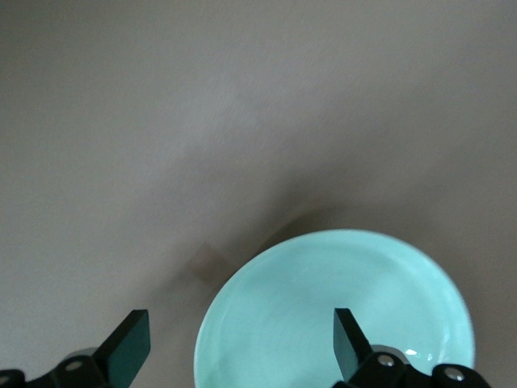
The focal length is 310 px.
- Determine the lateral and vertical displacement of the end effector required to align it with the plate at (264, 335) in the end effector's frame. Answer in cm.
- Right: 1.3 cm, down: 3.5 cm
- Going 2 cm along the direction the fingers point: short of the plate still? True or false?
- True
